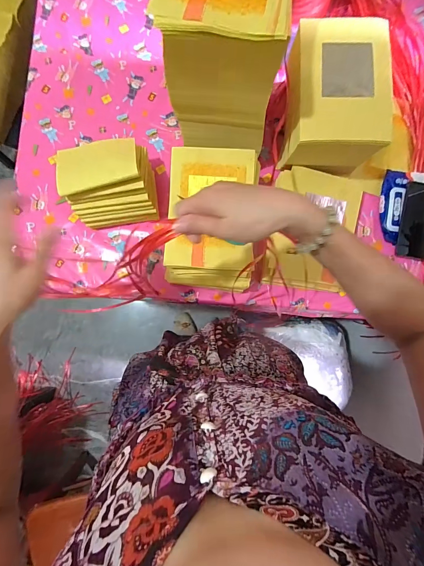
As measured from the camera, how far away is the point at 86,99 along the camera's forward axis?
0.692m

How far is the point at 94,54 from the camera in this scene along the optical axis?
27.58 inches

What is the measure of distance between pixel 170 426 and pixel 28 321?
1.326 metres

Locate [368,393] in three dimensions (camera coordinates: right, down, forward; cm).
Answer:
(54.2, 38.3, 102.1)

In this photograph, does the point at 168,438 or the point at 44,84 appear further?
the point at 44,84

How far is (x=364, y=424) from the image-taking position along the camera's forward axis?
1.032m

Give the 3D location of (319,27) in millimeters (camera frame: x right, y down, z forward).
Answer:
(192, -454, 524)

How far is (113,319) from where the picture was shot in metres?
1.370

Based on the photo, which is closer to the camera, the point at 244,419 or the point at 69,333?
the point at 244,419

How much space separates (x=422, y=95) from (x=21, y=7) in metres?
1.114

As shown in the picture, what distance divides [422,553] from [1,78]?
128.2 cm

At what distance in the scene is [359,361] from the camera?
41.00 inches

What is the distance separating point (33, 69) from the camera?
68.3cm

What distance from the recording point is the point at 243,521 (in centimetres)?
17.1

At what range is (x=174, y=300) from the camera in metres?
0.672

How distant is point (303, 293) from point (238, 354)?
25.8 centimetres

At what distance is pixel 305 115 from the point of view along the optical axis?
0.519 m

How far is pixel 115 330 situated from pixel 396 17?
1.413 metres

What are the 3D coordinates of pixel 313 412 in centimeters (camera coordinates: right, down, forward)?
(8.4, 10.6, 24.2)

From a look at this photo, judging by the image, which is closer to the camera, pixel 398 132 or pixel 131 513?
pixel 131 513

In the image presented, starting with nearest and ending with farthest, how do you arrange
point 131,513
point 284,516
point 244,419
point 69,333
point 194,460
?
point 284,516
point 131,513
point 194,460
point 244,419
point 69,333

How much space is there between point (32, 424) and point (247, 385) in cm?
128.2

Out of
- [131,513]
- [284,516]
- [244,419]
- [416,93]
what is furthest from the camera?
[416,93]
